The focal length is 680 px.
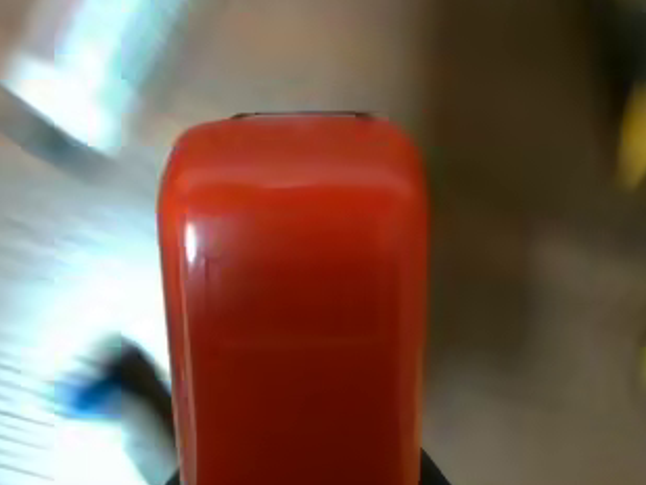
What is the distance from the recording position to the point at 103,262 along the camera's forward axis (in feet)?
0.485

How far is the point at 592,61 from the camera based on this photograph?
13.0cm

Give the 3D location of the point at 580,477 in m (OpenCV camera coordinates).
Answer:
(0.058, 0.053, 0.152)

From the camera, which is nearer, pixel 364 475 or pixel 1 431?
pixel 364 475

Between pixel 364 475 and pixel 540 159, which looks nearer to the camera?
pixel 364 475

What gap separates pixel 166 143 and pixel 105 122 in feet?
0.043

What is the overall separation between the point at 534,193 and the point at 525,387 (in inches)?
1.69

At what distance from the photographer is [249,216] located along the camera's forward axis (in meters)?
0.055

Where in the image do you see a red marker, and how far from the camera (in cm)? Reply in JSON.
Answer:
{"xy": [293, 360], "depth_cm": 5.8}

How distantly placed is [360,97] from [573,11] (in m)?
0.043

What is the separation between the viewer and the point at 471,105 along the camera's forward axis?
13.4cm

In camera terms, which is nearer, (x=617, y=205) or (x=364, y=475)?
(x=364, y=475)

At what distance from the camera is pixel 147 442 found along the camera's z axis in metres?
0.146

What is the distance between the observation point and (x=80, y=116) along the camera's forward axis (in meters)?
0.126

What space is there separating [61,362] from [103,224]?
35 mm

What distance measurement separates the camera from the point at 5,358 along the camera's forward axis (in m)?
0.156

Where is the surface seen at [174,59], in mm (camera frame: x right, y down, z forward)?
(-30, -37, 136)

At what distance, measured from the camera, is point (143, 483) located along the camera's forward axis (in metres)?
0.149
